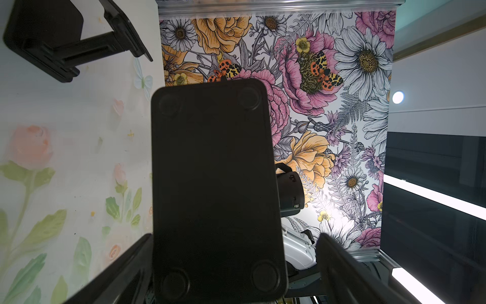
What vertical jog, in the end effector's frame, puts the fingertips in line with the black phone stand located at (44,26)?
Go 0.118m up.

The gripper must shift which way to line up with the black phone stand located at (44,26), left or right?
The answer is left.

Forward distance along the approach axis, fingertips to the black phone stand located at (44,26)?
About 0.194m.

